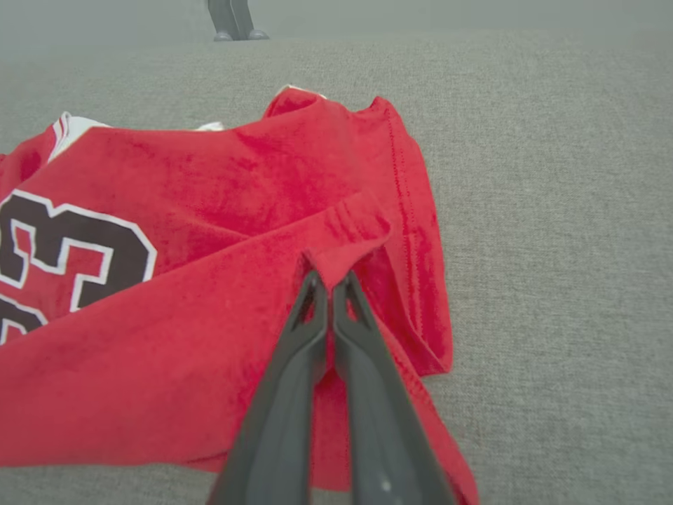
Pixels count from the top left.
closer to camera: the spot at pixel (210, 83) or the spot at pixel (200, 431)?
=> The spot at pixel (200, 431).
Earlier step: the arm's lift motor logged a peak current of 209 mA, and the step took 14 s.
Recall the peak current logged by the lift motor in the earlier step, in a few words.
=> 209 mA
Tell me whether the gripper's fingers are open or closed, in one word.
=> Closed
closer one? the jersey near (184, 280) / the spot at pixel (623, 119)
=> The jersey near (184, 280).
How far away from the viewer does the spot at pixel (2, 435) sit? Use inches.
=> 4.7 inches.
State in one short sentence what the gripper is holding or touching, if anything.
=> The gripper is pinching a fold of the red jersey.
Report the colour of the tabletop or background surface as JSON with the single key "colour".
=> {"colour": "grey"}
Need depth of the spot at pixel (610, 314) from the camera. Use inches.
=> 6.0 inches.
